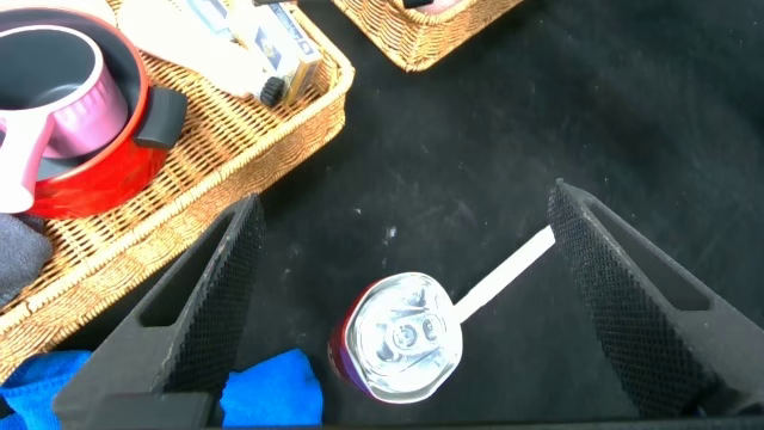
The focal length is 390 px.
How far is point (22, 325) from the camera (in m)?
0.226
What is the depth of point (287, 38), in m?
0.307
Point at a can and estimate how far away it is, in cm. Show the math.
Location: (396, 346)
Edges: (363, 390), (441, 286)
Size in pixels = sqrt((441 - 363)^2 + (390 - 286)^2) = 130 px
Real size ≈ 5.6 cm
Depth = focal length * real size / size in pixels = 390 * 5.6 / 130 = 16.8 cm
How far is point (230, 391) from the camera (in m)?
0.237
